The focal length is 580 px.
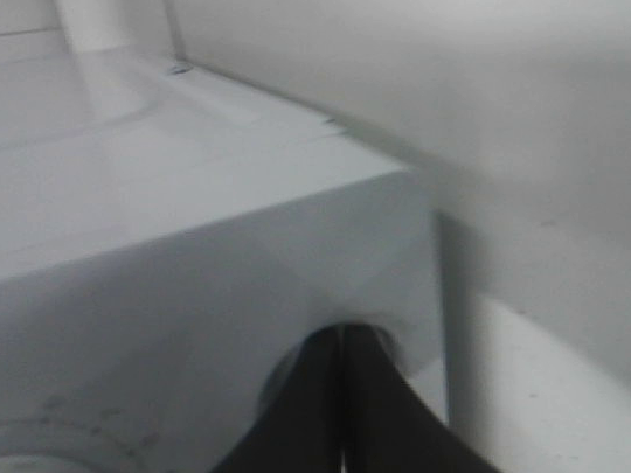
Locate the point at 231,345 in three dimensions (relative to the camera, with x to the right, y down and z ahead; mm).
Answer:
(-15, 20, 107)

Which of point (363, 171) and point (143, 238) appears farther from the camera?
point (363, 171)

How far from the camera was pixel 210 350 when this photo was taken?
0.105m

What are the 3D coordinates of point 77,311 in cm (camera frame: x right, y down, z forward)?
(-3.7, 1.1, 9.2)

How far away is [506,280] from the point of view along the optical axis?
126mm

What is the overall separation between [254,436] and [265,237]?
37 millimetres

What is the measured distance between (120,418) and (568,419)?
8.5cm

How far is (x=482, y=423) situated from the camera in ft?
0.475

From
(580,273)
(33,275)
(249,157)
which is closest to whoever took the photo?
(33,275)

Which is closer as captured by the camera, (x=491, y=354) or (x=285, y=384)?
(x=285, y=384)

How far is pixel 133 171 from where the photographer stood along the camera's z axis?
12.2cm

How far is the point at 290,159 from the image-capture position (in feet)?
0.423

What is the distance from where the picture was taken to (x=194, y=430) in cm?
10.7

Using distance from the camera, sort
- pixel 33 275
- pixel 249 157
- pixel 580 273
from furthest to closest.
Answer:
pixel 249 157
pixel 580 273
pixel 33 275

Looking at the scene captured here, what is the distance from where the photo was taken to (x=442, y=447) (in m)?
0.077

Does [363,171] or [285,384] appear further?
[363,171]

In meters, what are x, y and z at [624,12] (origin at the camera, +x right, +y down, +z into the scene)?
(0.047, -0.034, 0.088)

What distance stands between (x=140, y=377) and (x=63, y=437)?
0.014 meters

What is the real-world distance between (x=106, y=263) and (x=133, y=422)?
0.029 m

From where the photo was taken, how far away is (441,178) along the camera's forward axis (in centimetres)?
13.9

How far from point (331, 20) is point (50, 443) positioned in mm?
131

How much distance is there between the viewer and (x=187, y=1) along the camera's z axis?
0.296 meters
